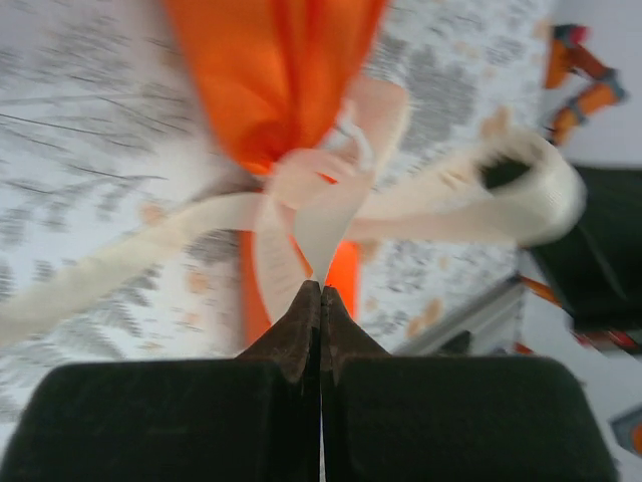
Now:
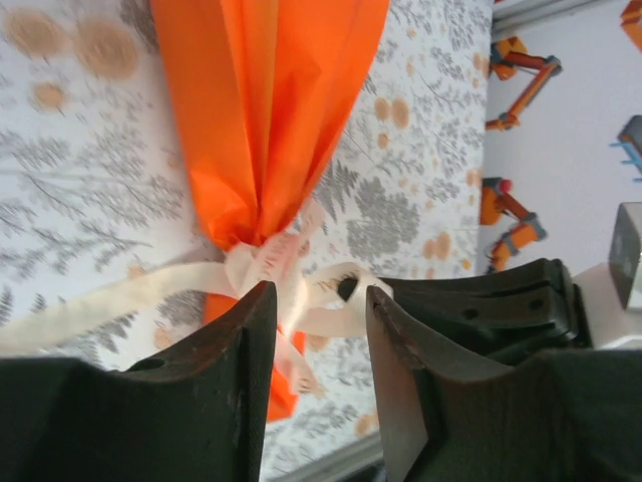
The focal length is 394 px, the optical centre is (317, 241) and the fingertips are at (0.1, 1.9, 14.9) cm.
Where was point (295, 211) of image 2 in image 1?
[336, 112]
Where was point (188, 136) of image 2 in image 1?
[184, 17]
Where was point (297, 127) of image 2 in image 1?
out of view
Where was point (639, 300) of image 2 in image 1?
out of view
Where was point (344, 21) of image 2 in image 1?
out of view
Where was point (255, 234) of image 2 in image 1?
[291, 148]
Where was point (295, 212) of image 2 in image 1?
[336, 113]
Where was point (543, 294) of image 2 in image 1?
out of view
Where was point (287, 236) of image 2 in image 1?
[332, 144]
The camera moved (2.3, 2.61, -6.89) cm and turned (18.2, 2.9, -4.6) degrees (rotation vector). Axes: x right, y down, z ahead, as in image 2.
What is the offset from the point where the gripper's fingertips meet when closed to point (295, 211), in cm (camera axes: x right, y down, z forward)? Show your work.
Match in image 1: (336, 112)
Lens distortion: small
Without the rotation = (336, 112) rotated by (-18.2, -2.9, 4.6) degrees = (320, 243)
Disparity in y = 243 - 211 = 32 px
Pixels from centre = 243 - 241 = 2 px
Depth = (focal length * move down - pixels from centre * move ahead) / disparity = (394 * 2.61 - 2 * (-6.89)) / 32 = (1028.34 - (-13.78)) / 32 = 1042.12 / 32 = 32.6 cm
Right of the camera = (x - centre x) * depth / focal length = (295 - 317) * 32.6 / 394 = -1.8 cm
Down from the camera = (y - centre y) * depth / focal length = (211 - 241) * 32.6 / 394 = -2.5 cm
Offset = (right, down, depth) - fingertips = (-1.8, -2.5, 32.6) - (0.1, 1.9, 14.9) = (-1.9, -4.4, 17.7) cm
Is that point where the fingertips would close? no
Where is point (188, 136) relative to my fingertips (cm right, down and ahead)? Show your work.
Match in image 1: (184, 17)
Lens distortion: small
Without the rotation = (184, 17) rotated by (-18.2, -2.9, 4.6) degrees = (190, 150)
Disparity in y = 150 - 136 = 14 px
Pixels from centre = 150 - 241 = -91 px
Depth = (focal length * move down - pixels from centre * move ahead) / disparity = (394 * 2.61 - (-91) * (-6.89)) / 14 = (1028.34 - 626.99) / 14 = 401.35 / 14 = 28.7 cm
Right of the camera = (x - centre x) * depth / focal length = (188 - 317) * 28.7 / 394 = -9.4 cm
Down from the camera = (y - centre y) * depth / focal length = (136 - 241) * 28.7 / 394 = -7.6 cm
Offset = (right, down, depth) - fingertips = (-9.4, -7.6, 28.7) - (0.1, 1.9, 14.9) = (-9.5, -9.5, 13.8) cm
Is that point where the fingertips would close? no
